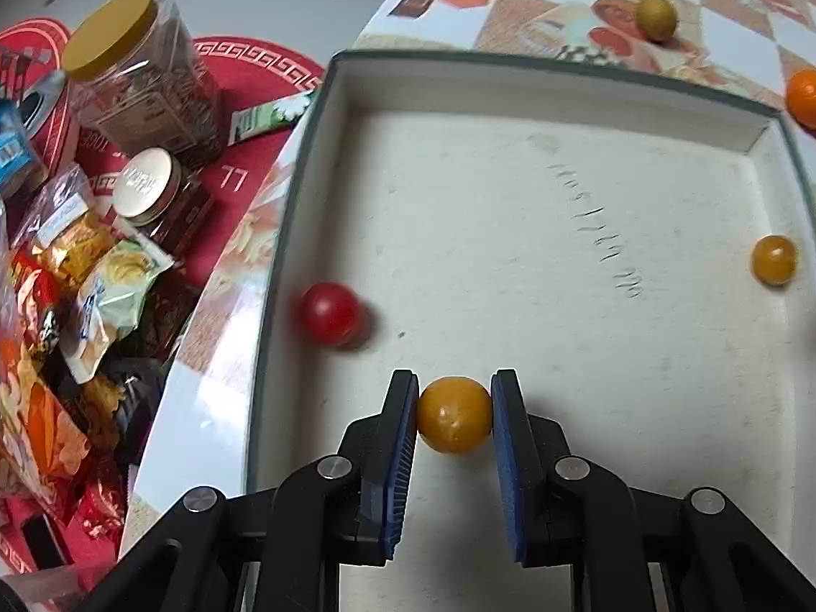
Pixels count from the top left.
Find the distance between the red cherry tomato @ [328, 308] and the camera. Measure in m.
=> 0.140 metres
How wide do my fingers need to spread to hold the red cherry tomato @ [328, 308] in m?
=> 0.022 metres
